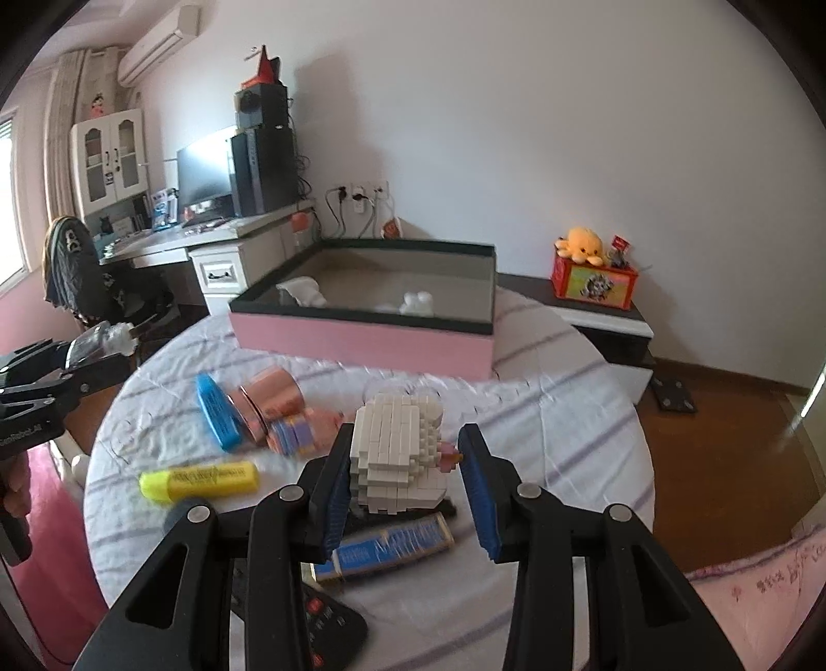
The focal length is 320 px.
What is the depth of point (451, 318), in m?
0.259
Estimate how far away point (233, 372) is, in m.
0.300
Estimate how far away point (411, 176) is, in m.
1.194
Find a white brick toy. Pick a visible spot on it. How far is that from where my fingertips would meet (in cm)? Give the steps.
Where the fingertips would meet: at (409, 441), depth ≈ 12.9 cm
White brick toy: at (394, 450), depth ≈ 9.5 cm
Forward = object depth − fingertip depth = 9.5 − 12.9 = -3.4 cm
Right of the fingertips ≈ -0.5 cm
Down from the fingertips ≈ -0.7 cm
Total distance = √(forward² + right² + down²) = √((-3.4)² + (-0.5)² + (-0.7)²) = 3.5 cm
